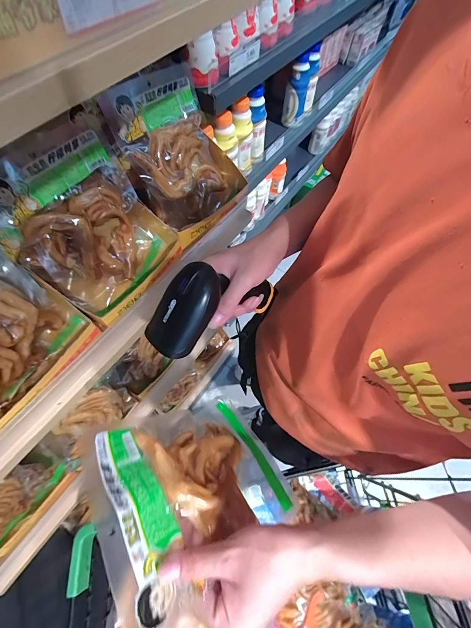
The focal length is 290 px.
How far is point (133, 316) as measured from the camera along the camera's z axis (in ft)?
1.510

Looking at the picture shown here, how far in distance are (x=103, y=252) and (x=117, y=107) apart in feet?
0.669

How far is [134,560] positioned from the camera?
0.276 metres

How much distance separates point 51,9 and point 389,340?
0.340m

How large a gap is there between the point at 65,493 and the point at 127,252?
554 millimetres

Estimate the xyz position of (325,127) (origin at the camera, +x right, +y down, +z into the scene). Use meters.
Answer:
(0.386, -0.808, 1.186)

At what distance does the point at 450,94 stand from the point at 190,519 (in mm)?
412

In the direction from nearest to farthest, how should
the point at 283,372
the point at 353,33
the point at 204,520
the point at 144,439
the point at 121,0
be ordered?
1. the point at 121,0
2. the point at 204,520
3. the point at 144,439
4. the point at 283,372
5. the point at 353,33

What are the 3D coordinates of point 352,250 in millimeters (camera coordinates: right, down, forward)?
(111, -62, 275)

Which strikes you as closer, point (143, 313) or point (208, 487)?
point (208, 487)

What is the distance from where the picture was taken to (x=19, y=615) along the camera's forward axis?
0.627 m

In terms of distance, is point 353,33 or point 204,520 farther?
point 353,33

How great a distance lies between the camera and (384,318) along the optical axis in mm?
245

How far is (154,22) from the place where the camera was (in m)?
0.226

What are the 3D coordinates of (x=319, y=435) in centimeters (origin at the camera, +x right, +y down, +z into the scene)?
(11.4, 16.1, 42.0)

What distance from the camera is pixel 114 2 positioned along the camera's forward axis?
204 millimetres

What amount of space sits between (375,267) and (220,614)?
1.014ft

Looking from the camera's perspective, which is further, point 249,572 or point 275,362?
point 275,362

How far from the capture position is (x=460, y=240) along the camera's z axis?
0.173 m

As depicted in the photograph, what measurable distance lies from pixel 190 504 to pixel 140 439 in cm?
8.8

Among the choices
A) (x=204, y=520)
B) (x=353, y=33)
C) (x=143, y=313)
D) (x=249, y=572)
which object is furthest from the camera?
(x=353, y=33)

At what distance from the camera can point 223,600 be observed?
269 mm

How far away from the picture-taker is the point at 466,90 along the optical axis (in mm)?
165
